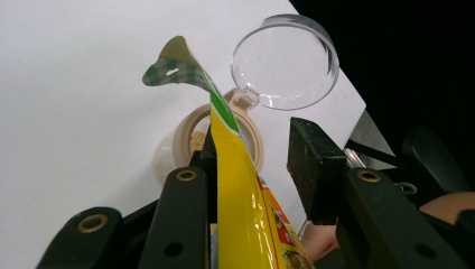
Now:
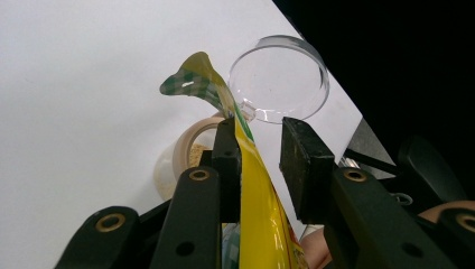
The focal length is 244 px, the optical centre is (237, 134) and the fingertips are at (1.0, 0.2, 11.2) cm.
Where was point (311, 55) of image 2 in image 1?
[321, 35]
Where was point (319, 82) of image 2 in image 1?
[327, 66]
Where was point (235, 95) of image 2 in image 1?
[238, 80]
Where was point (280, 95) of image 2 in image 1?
[286, 80]
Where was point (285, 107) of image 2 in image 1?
[291, 92]
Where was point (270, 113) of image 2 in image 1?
[275, 99]
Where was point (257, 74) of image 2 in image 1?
[261, 56]
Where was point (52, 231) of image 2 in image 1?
[49, 218]
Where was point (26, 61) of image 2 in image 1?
[17, 41]
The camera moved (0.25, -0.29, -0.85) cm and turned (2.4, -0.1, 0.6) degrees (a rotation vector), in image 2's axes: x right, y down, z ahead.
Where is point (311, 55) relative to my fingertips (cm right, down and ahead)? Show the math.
Match in image 1: (321, 35)
Lens distortion: small
Without the rotation = (321, 35) rotated by (-2.4, 0.1, -0.6) degrees = (319, 46)
Parallax in y = 46 - 55 = -9 px, too small to triangulate
Depth ≈ 16.8 cm
Right of the camera = (x - centre x) × depth / focal length = (311 - 237) × 16.8 / 244 = 5.1 cm
Down from the camera = (y - centre y) × depth / focal length = (55 - 134) × 16.8 / 244 = -5.4 cm
From the fingertips = (right, down, depth) - fingertips = (5.1, -5.4, 16.8) - (1.0, 0.2, 11.2) = (4.1, -5.6, 5.6) cm
Would the fingertips close on that exact spot? no
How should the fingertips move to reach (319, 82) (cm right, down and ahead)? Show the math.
Match in image 1: (327, 66)
Lens distortion: small
Without the rotation = (327, 66) rotated by (-2.4, 0.1, -0.6) degrees = (326, 76)
Parallax in x = 326 - 319 = 7 px, too small to triangulate
Depth ≈ 18.6 cm
Right of the camera = (x - centre x) × depth / focal length = (319 - 237) × 18.6 / 244 = 6.3 cm
Down from the camera = (y - centre y) × depth / focal length = (82 - 134) × 18.6 / 244 = -4.0 cm
From the fingertips = (right, down, depth) - fingertips = (6.3, -4.0, 18.6) - (1.0, 0.2, 11.2) = (5.3, -4.2, 7.4) cm
Would the fingertips close on that exact spot? no
